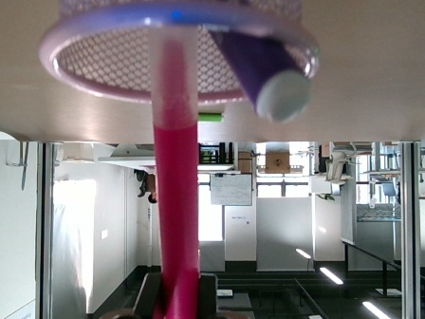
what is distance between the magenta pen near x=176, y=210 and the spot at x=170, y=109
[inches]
~1.4 inches
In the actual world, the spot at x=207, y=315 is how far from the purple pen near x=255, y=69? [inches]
~3.3 inches
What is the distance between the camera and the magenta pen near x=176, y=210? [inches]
~5.1 inches
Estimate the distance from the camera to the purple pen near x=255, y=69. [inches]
~3.7 inches
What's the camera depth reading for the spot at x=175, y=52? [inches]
~4.5 inches
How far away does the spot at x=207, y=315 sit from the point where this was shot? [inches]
~4.9 inches
